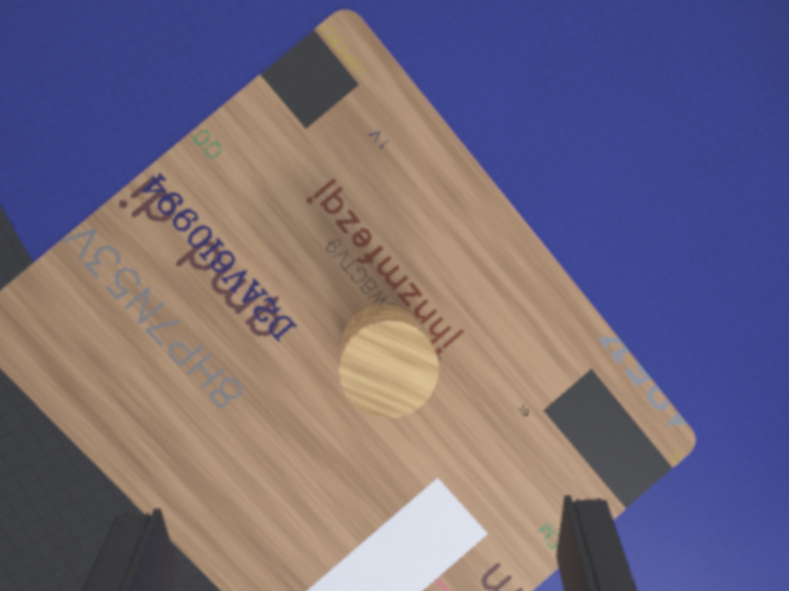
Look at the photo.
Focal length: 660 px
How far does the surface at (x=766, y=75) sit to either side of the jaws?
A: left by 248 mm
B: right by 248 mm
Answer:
B
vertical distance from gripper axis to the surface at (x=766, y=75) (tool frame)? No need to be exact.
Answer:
up by 10 mm
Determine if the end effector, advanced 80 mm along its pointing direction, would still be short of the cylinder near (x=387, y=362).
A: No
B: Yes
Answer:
B
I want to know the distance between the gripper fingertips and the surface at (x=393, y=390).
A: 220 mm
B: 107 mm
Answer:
A
